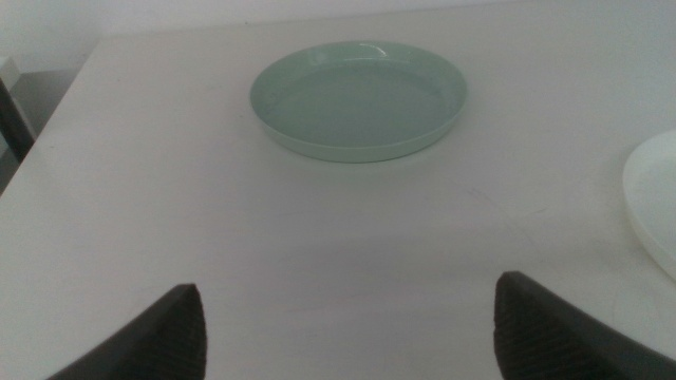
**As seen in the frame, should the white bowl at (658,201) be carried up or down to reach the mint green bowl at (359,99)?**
Up

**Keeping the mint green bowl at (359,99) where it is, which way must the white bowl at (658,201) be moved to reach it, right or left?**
Left

